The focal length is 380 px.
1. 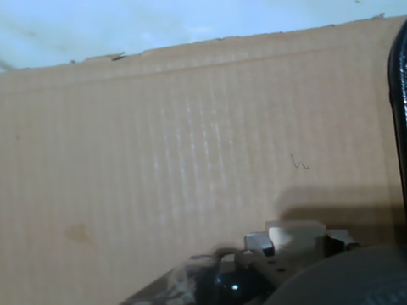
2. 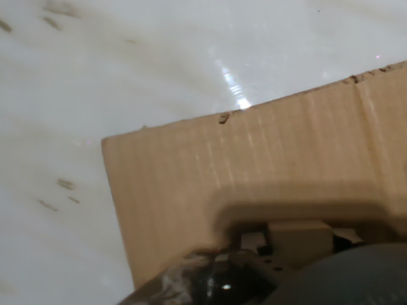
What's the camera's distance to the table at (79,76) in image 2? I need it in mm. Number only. 235
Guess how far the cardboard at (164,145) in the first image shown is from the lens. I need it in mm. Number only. 235
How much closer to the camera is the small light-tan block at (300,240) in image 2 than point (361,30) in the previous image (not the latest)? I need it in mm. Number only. 70
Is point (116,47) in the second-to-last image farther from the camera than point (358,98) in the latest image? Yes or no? yes
